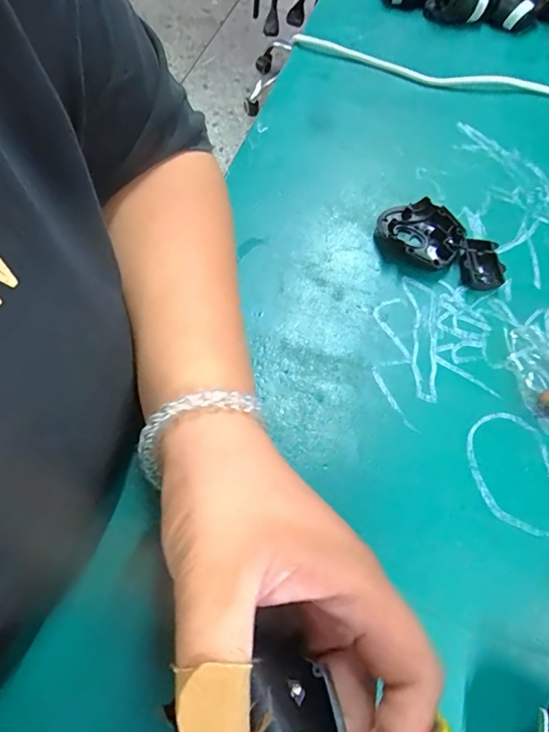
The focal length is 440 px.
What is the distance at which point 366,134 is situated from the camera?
15.64 inches

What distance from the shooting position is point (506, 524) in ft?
0.766

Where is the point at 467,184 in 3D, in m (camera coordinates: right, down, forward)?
(0.160, -0.151, 0.364)

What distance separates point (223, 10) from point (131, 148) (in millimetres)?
2194

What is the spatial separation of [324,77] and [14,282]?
395mm

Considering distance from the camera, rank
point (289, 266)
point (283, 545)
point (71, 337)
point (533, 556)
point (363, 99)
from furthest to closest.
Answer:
point (363, 99)
point (289, 266)
point (533, 556)
point (71, 337)
point (283, 545)

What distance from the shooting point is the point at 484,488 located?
9.48 inches

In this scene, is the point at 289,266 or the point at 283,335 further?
the point at 289,266

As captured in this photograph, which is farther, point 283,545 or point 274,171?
point 274,171

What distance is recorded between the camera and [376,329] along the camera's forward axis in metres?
0.289

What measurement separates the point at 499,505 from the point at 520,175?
281 millimetres

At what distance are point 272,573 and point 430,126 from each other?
1.368ft

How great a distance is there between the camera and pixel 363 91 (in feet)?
1.373

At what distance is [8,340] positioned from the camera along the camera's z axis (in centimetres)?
14.8

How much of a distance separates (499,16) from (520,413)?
0.520 meters

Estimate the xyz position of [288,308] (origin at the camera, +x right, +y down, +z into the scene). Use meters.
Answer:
(0.009, -0.039, 0.294)

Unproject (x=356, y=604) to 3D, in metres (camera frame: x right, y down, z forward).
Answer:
(0.026, 0.076, 0.139)

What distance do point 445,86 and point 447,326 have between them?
285mm

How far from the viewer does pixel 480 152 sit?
0.380 m

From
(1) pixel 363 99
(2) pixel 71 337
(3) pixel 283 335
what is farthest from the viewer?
(1) pixel 363 99

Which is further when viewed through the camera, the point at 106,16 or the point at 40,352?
the point at 106,16

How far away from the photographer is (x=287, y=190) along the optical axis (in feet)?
1.160

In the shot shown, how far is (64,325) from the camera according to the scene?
0.169 m
